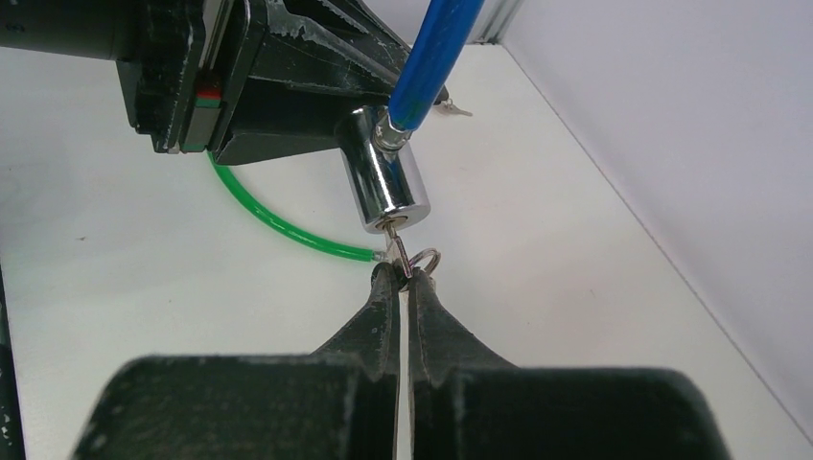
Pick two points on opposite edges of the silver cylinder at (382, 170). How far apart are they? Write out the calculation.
Real span ≈ 4.2 cm
Edge pixels: (363, 107), (400, 228)
Apparent span = sqrt((400 - 363)^2 + (228 - 107)^2) = 127 px
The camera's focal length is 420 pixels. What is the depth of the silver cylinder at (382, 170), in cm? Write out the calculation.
Depth = focal length * real span / apparent span = 420 * 4.2 / 127 = 13.9 cm
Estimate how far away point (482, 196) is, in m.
0.520
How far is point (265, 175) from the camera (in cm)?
42.0
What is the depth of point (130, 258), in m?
0.334
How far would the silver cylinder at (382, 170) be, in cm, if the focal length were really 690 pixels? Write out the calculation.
Depth = focal length * real span / apparent span = 690 * 4.2 / 127 = 22.8 cm
